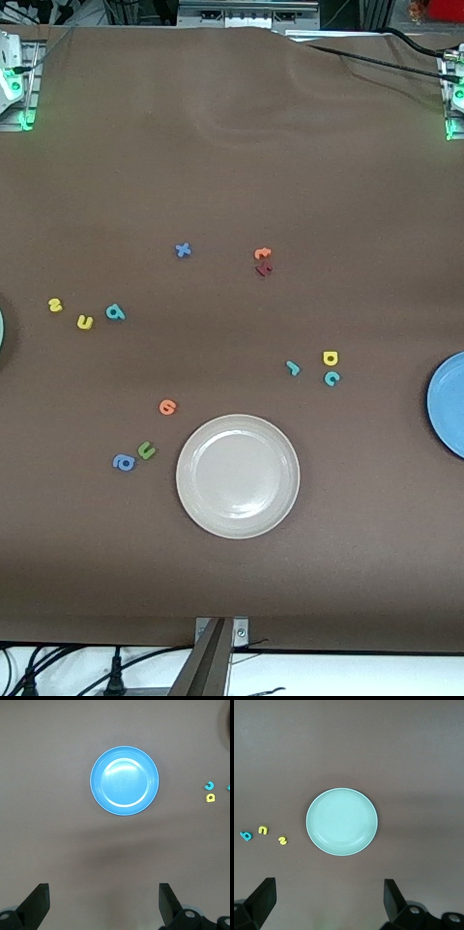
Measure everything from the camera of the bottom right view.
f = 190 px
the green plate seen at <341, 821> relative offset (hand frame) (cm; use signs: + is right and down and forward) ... 0.8, 0.0, 37.4
